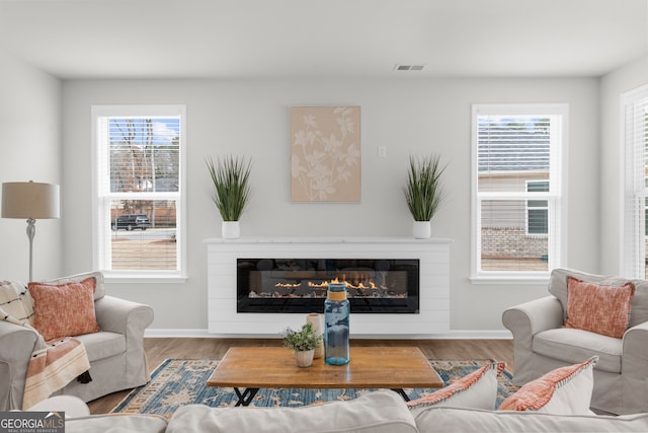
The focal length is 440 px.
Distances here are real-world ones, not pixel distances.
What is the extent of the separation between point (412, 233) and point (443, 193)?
1.78 ft

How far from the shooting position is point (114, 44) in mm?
3660

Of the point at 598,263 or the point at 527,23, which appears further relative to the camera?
the point at 598,263

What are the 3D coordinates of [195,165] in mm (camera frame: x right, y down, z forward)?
(-1350, -534, 4676)

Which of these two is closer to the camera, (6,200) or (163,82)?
(6,200)

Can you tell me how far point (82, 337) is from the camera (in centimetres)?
313

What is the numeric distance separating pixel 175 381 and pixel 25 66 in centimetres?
321

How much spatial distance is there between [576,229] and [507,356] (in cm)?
162

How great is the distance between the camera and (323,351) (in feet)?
8.75

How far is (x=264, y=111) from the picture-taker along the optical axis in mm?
4676

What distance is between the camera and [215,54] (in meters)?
3.93

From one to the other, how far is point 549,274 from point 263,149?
130 inches

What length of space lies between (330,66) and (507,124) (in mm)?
1993

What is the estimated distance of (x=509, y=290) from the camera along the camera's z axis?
4.66 meters

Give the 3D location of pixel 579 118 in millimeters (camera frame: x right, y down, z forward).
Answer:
(2675, -1028, 4641)

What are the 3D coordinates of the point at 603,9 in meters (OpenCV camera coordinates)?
(1.93, -1.43, 3.06)

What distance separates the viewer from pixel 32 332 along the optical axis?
8.33ft

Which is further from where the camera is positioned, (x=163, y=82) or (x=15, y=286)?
(x=163, y=82)

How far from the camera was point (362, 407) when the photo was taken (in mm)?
963

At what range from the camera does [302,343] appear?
247cm

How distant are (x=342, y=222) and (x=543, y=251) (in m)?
2.17

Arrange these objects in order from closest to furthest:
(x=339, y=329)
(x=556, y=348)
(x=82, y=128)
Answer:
(x=339, y=329) → (x=556, y=348) → (x=82, y=128)

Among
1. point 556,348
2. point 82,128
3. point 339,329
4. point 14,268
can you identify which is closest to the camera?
point 339,329
